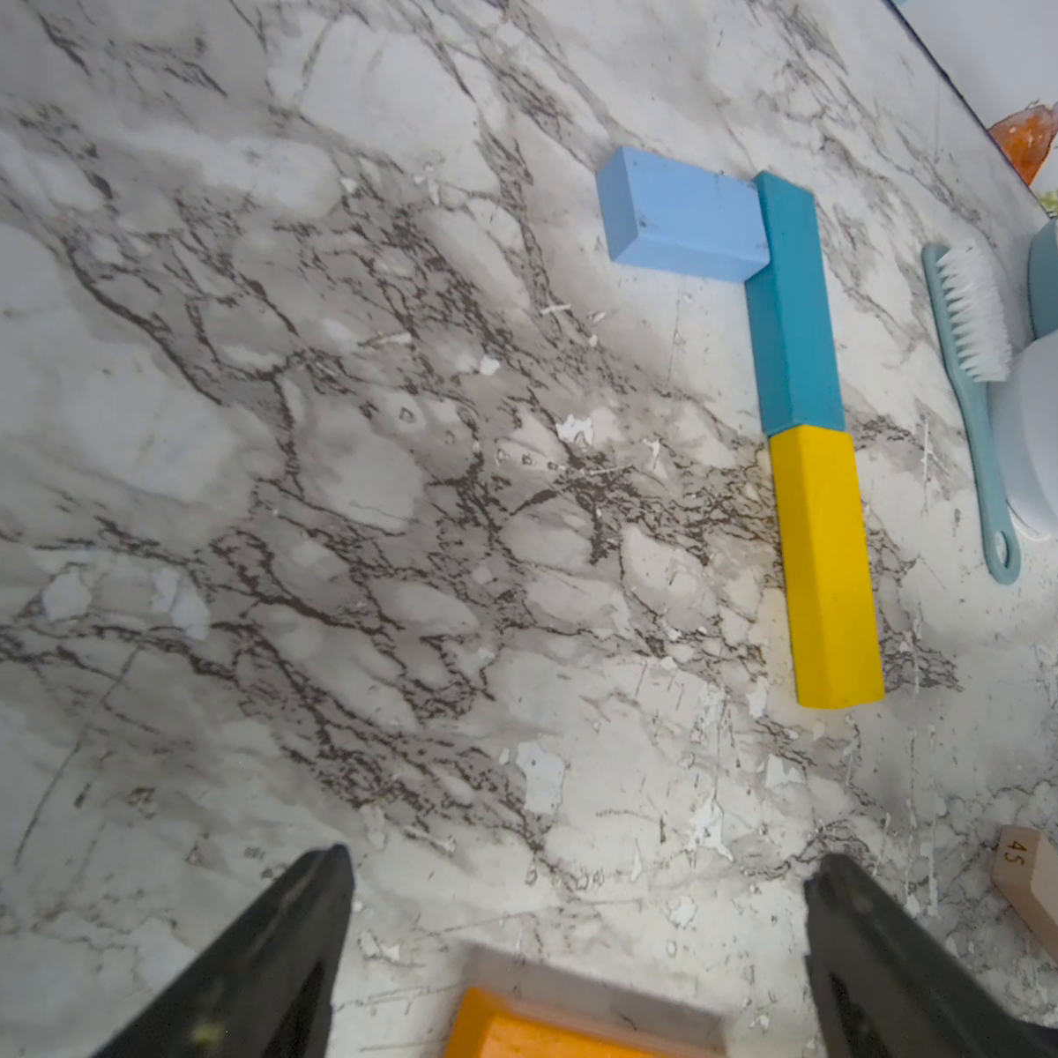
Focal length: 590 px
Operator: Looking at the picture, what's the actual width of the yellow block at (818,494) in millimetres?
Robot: It's about 30mm across.
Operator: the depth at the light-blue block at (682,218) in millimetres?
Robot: The light-blue block at (682,218) sits about 189mm away.
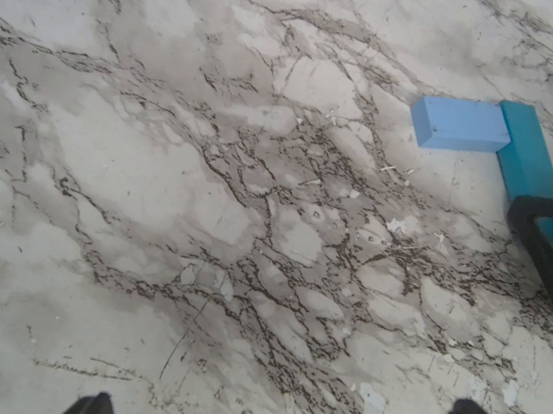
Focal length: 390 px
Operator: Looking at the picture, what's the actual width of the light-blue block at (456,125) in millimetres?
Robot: It's about 31mm across.
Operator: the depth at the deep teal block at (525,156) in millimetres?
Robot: The deep teal block at (525,156) sits about 249mm away.
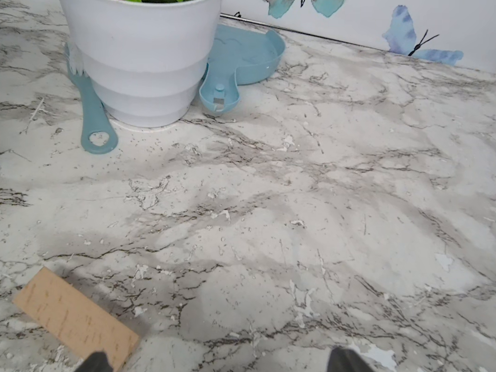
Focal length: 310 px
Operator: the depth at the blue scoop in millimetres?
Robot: The blue scoop sits about 393mm away.
